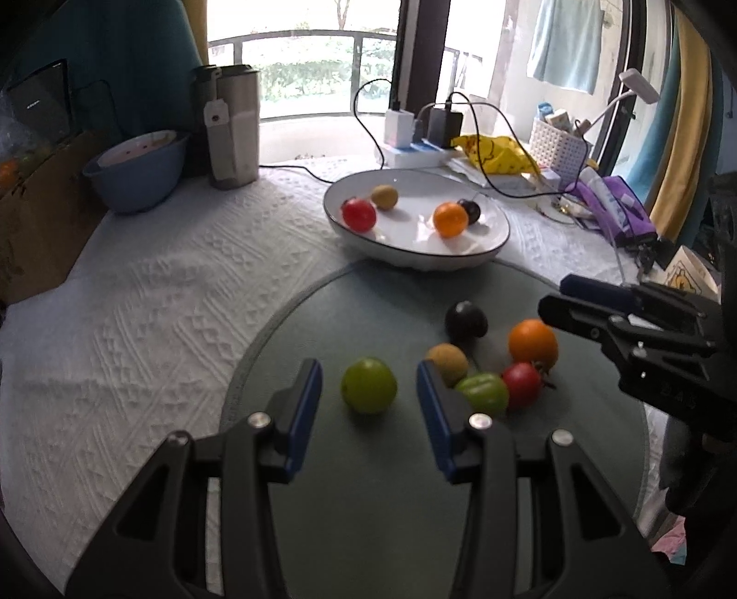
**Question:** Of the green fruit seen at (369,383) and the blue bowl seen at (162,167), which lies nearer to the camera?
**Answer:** the green fruit

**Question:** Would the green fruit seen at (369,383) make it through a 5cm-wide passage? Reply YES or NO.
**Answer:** YES

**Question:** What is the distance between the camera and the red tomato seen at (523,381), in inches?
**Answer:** around 5.3in

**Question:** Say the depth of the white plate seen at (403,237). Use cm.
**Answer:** around 24.7cm

